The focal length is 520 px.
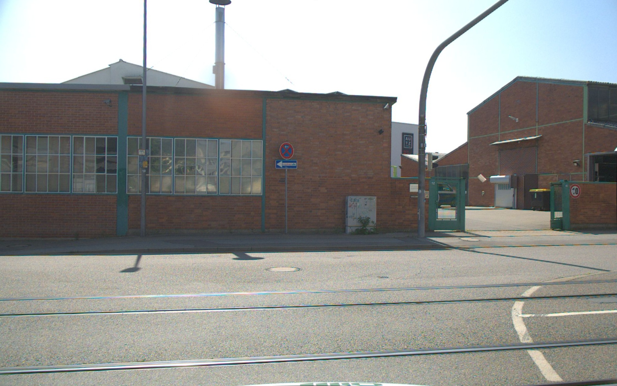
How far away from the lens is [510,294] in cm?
783

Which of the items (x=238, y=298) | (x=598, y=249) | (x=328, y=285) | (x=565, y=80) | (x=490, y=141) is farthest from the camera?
(x=490, y=141)

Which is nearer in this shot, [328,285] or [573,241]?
[328,285]

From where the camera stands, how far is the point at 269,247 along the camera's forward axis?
15.8 metres

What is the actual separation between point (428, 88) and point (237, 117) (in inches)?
280

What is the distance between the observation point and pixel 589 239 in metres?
19.2

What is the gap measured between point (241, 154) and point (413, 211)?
23.2 ft

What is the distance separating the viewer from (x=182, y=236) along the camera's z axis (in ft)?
59.8

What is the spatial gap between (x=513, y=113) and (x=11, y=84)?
31.1 metres

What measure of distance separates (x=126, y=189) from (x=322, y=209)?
723 cm

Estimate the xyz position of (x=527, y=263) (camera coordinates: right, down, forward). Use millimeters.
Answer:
(4935, 1612, 11965)

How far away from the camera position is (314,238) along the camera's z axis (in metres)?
18.3

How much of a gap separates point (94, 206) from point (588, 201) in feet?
67.2

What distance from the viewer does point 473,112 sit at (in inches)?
1642

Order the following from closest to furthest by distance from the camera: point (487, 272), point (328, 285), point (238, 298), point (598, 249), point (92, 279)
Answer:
point (238, 298)
point (328, 285)
point (92, 279)
point (487, 272)
point (598, 249)

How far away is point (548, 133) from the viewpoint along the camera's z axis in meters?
33.6

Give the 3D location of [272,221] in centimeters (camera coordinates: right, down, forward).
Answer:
(-156, 114, 1957)

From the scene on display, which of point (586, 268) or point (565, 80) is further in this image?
point (565, 80)

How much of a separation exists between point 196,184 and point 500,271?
11829mm

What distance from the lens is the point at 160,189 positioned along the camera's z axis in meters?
18.8

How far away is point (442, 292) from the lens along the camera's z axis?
26.5 ft

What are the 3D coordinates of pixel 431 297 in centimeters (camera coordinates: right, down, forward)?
(172, 150, 760)

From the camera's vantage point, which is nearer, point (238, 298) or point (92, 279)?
point (238, 298)
